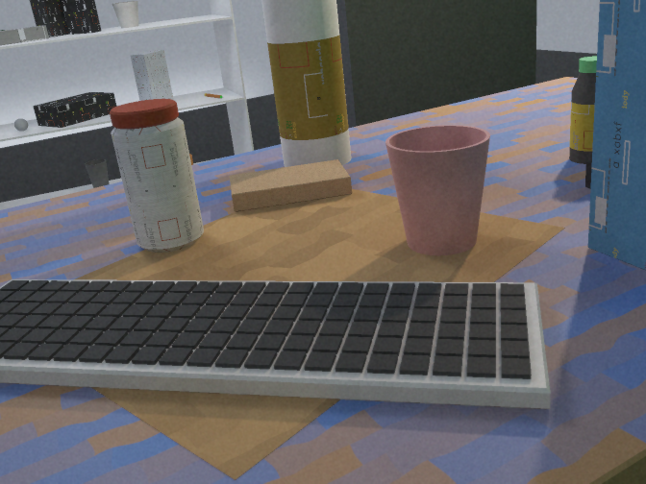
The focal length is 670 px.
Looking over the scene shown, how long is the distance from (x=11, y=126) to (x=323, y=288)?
2069 mm

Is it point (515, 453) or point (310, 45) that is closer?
point (515, 453)

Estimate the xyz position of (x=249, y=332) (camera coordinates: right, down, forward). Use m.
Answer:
(-0.049, 0.060, 0.446)

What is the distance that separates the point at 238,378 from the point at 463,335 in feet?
0.457

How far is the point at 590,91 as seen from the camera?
715mm

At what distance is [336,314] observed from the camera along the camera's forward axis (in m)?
0.454

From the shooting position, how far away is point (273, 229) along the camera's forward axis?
66.3 cm

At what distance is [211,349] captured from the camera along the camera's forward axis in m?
0.430

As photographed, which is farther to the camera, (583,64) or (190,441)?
(583,64)

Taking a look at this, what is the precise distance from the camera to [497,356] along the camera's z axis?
392 millimetres

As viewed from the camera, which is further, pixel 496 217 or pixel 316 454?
pixel 496 217

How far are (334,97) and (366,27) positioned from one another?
1345 millimetres

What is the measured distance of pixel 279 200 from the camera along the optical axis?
72.4cm

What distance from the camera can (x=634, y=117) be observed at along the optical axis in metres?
0.471

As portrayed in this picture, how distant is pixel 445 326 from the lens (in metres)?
0.424

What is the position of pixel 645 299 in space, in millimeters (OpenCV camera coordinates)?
(223, 40, 461)

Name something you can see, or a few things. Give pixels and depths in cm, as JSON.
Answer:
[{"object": "cup", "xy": [439, 185], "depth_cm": 52.9}, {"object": "box", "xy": [289, 185], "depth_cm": 72.1}, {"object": "keyboard", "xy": [255, 339], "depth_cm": 43.7}]

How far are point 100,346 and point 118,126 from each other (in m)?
0.225
